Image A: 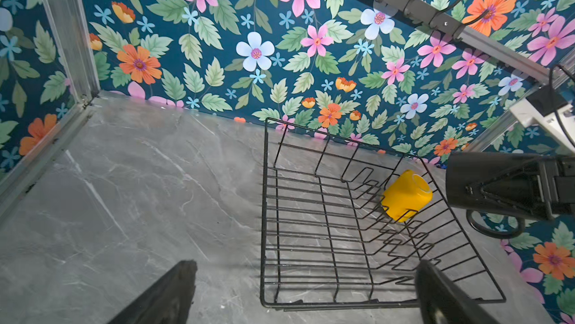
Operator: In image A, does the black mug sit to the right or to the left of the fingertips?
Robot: right
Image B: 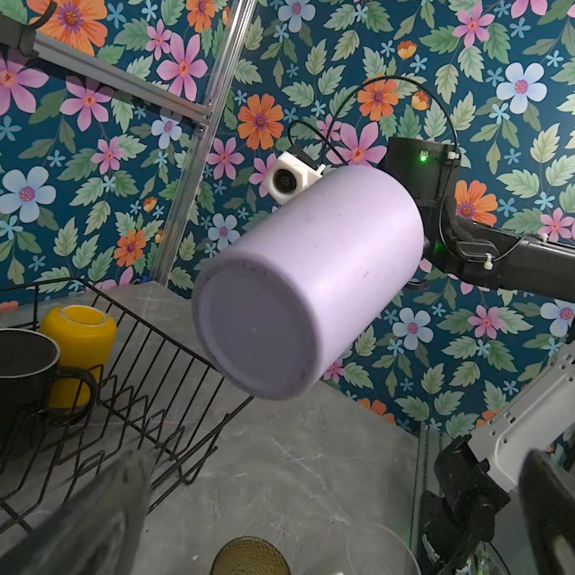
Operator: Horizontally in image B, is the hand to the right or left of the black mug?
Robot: right
